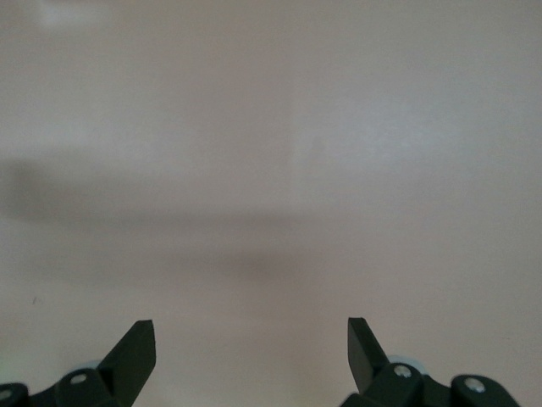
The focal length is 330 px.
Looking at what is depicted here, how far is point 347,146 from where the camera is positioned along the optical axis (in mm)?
587

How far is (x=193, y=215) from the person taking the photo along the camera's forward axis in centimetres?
65.4

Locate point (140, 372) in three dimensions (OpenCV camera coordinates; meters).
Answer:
(-0.055, 0.069, 0.133)

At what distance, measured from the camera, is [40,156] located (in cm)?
70.1

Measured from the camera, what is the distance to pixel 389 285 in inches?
23.69

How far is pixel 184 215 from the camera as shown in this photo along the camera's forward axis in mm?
658

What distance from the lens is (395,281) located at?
1.966ft

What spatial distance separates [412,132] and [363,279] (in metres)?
0.28

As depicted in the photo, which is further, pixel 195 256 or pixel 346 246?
pixel 195 256

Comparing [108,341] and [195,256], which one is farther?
[108,341]

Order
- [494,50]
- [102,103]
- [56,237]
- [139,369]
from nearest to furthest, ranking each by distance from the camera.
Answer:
[139,369], [494,50], [102,103], [56,237]

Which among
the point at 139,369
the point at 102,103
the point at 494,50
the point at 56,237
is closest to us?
the point at 139,369

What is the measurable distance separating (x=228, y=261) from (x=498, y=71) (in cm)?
57.7

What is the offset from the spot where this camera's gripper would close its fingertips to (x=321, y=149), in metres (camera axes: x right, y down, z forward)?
(0.098, -0.160, 0.432)

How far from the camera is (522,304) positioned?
0.56 m

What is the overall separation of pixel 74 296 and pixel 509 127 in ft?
3.02

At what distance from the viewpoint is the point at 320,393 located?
25.61 inches

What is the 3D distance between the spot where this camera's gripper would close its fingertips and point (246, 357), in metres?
0.57

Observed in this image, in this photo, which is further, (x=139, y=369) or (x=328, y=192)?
(x=328, y=192)

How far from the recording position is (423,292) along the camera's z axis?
59.2 cm

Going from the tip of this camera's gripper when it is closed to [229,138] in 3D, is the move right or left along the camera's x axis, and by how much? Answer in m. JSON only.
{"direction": "left", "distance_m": 0.071}

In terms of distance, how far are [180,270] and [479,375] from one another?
599 millimetres

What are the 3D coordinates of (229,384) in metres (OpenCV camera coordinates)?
(-0.091, 0.377, 0.684)

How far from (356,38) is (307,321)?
1.725ft

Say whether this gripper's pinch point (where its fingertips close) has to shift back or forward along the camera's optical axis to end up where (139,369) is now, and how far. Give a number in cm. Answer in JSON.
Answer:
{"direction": "back", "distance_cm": 3.2}

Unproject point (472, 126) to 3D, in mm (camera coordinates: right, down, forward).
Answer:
(335, -131, 546)

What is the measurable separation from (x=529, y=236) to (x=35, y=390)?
43.39 inches
